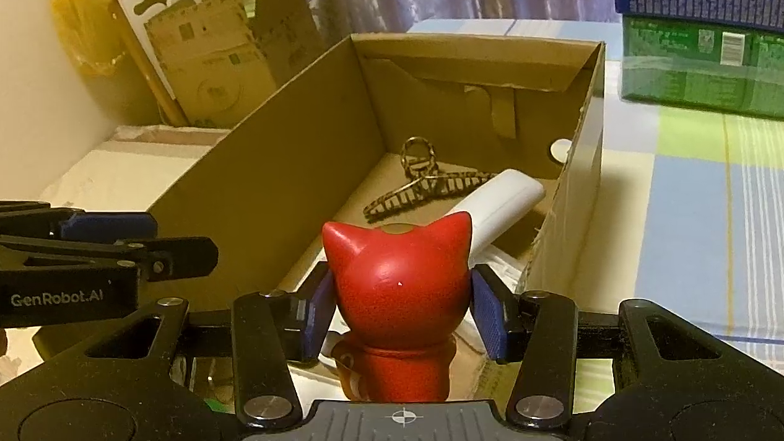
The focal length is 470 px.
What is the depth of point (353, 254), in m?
0.128
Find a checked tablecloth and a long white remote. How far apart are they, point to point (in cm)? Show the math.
Checked tablecloth: pixel (745, 205), depth ≈ 30.0 cm
Long white remote: pixel (498, 199), depth ≈ 31.1 cm
Difference in the image plane ≈ 21.3 cm
Depth difference = 31.1 - 30.0 = 1.1 cm
Straight-line distance = sqrt(difference in the image plane^2 + depth difference^2) = sqrt(21.3^2 + 1.1^2) = 21.3 cm
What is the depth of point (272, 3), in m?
1.054
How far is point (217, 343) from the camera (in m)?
0.085
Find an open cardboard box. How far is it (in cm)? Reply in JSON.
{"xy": [256, 193], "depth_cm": 32.5}
